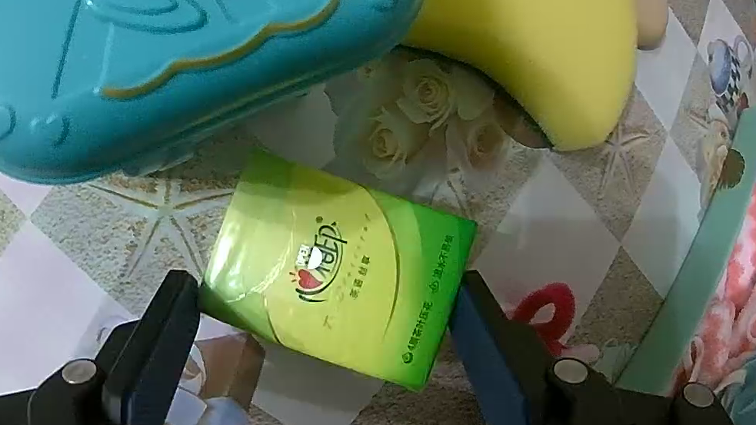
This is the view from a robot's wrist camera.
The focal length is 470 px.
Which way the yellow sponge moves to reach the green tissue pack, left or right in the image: left.
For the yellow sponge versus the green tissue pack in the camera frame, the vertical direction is up.
